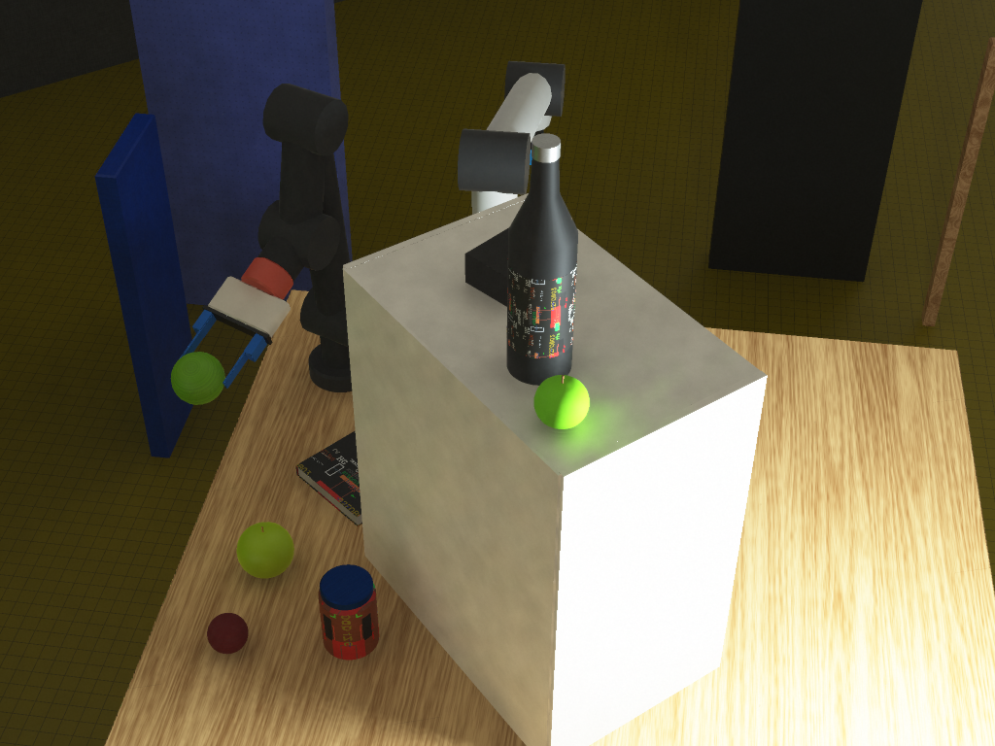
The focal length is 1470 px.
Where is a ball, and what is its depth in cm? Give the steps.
Pixel: (227, 633)
Opposite edges: (207, 633), (248, 633)
Span in pixels = 248 - 207 = 41 px
Physical span ≈ 5.5 cm
Depth = focal length * physical span / span in pixels = 1470 * 5.5 / 41 = 197.2 cm
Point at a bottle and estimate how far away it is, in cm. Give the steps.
Pixel: (541, 273)
Opposite edges: (508, 258), (576, 260)
Span in pixels = sqrt((576 - 508)^2 + (260 - 258)^2) = 68 px
Physical span ≈ 7.4 cm
Depth = focal length * physical span / span in pixels = 1470 * 7.4 / 68 = 160.0 cm
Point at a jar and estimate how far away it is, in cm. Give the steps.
Pixel: (348, 612)
Opposite edges: (343, 565), (354, 659)
Span in pixels = sqrt((354 - 343)^2 + (659 - 565)^2) = 95 px
Physical span ≈ 13.4 cm
Depth = focal length * physical span / span in pixels = 1470 * 13.4 / 95 = 207.3 cm
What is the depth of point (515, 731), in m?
1.96
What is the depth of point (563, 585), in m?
1.69
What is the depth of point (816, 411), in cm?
245.2
